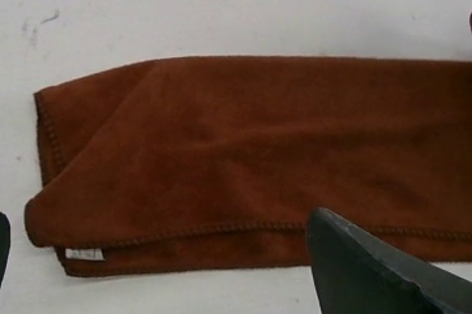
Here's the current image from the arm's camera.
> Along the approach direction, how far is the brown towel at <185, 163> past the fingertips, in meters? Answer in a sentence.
Along where the gripper points, the separation between its tips and the brown towel at <185, 163> is 0.135 meters.
